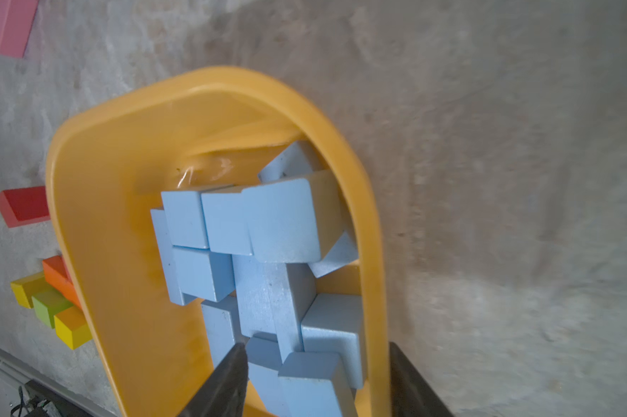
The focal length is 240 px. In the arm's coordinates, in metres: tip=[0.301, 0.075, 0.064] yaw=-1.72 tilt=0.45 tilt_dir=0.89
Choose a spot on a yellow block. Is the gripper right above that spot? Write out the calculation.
Yellow block: pixel (73, 331)
Going straight down, the gripper lands at: (327, 329)
Gap right in the picture: about -0.287 m
Gap up in the picture: about -0.103 m
Picture right, in the arm's axes = (cos(yaw), sin(yaw)) = (cos(-1.72), sin(-1.72)) = (-0.149, -0.989)
Picture up, in the arm's axes = (-sin(yaw), cos(yaw)) = (0.989, -0.149)
Move = gap right * picture right + gap up * picture up = -0.287 * (-0.149, -0.989) + (-0.103) * (0.989, -0.149) = (-0.059, 0.299) m
New position = tip + move = (0.301, 0.075) + (-0.059, 0.299) = (0.242, 0.374) m
Length of the move = sqrt((-0.059)^2 + 0.299^2) = 0.305 m
Lined up (within 0.02 m)? 0.305 >= 0.02, so no
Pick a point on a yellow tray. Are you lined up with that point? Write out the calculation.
Yellow tray: pixel (115, 169)
Going straight down, the gripper lands at: (327, 329)
Gap right in the picture: about -0.129 m
Gap up in the picture: about 0.062 m
Picture right, in the arm's axes = (cos(yaw), sin(yaw)) = (cos(-1.72), sin(-1.72)) = (-0.149, -0.989)
Picture up, in the arm's axes = (-sin(yaw), cos(yaw)) = (0.989, -0.149)
Move = gap right * picture right + gap up * picture up = -0.129 * (-0.149, -0.989) + 0.062 * (0.989, -0.149) = (0.081, 0.118) m
New position = tip + move = (0.301, 0.075) + (0.081, 0.118) = (0.382, 0.193) m
Length of the move = sqrt(0.081^2 + 0.118^2) = 0.143 m
Lined up (within 0.02 m)? 0.143 >= 0.02, so no
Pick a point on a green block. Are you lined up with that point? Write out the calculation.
Green block: pixel (49, 302)
Going straight down, the gripper lands at: (327, 329)
Gap right in the picture: about -0.337 m
Gap up in the picture: about -0.085 m, after correcting for the viewing angle (in raw pixels, the point is above the landing spot)
Picture right, in the arm's axes = (cos(yaw), sin(yaw)) = (cos(-1.72), sin(-1.72)) = (-0.149, -0.989)
Picture up, in the arm's axes = (-sin(yaw), cos(yaw)) = (0.989, -0.149)
Move = gap right * picture right + gap up * picture up = -0.337 * (-0.149, -0.989) + (-0.085) * (0.989, -0.149) = (-0.034, 0.346) m
New position = tip + move = (0.301, 0.075) + (-0.034, 0.346) = (0.267, 0.421) m
Length of the move = sqrt((-0.034)^2 + 0.346^2) = 0.348 m
Lined up (within 0.02 m)? 0.348 >= 0.02, so no
